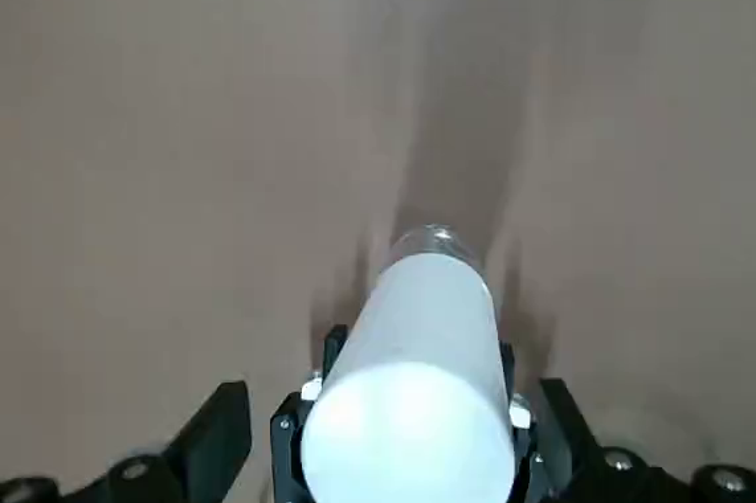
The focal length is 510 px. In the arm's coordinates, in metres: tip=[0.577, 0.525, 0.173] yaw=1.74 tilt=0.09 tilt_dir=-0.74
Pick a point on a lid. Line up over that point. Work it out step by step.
Lid: pixel (411, 413)
Where the gripper would land: (397, 384)
Gap right in the picture ≈ 0.007 m
Gap up in the picture ≈ 0.004 m
Picture right, in the arm's axes = (cos(yaw), sin(yaw)) = (cos(1.74), sin(1.74)) = (-0.168, 0.986)
Picture up, in the arm's axes = (-sin(yaw), cos(yaw)) = (-0.986, -0.168)
Move = gap right × picture right + gap up × picture up = 0.007 × (-0.168, 0.986) + 0.004 × (-0.986, -0.168) = (-0.005, 0.006) m
New position = tip + move = (0.577, 0.525) + (-0.005, 0.006) = (0.572, 0.531) m
Distance to move = √((-0.005)² + 0.006²) = 0.008 m
Lined up before the move (within 0.02 m)? 0.008 < 0.02, so yes
